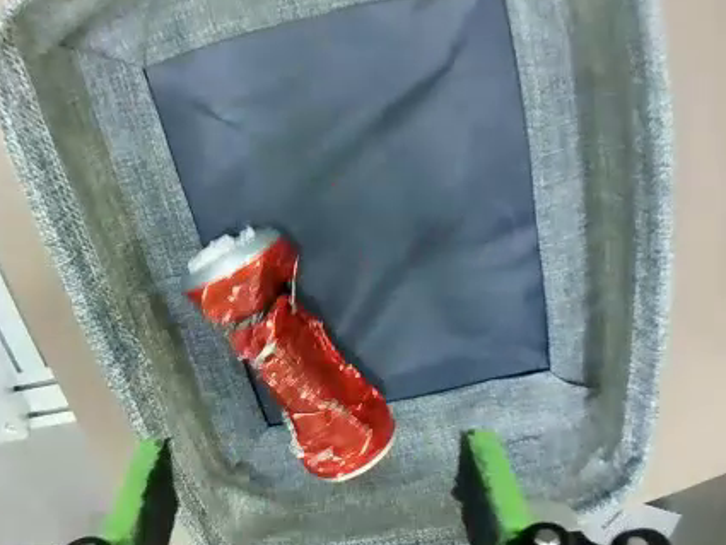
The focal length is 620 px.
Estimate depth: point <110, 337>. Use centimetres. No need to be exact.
Point <110, 337> sits about 22 cm away.
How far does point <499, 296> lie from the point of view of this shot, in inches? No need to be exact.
It's 12 in away.
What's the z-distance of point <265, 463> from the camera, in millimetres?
I'd say 334 mm.
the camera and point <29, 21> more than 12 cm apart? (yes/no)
yes
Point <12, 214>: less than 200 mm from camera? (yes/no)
no
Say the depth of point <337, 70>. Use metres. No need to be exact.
Somewhere near 0.26 m.
